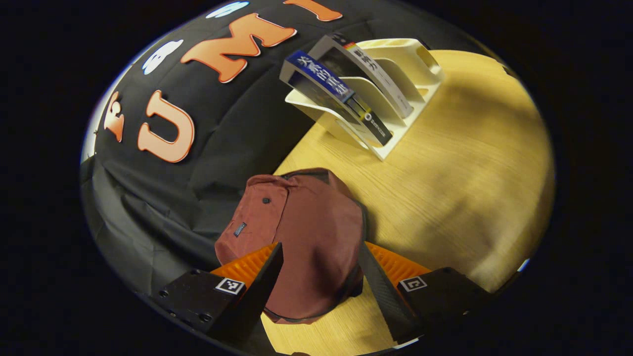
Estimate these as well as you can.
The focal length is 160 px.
the pale wooden table @ column 445, row 188 camera depth (inches) = 6.3
farther from viewpoint the spot at pixel column 404, row 249 vs the spot at pixel column 275, row 249 = spot at pixel column 404, row 249
depth at the spot at pixel column 376, row 76 (inches) = 8.0
depth reading for the spot at pixel column 380, row 164 (inches) = 10.5
camera-to-spot at pixel column 366, row 115 distance (inches) = 9.4
the spot at pixel column 376, row 144 camera depth (inches) = 11.4
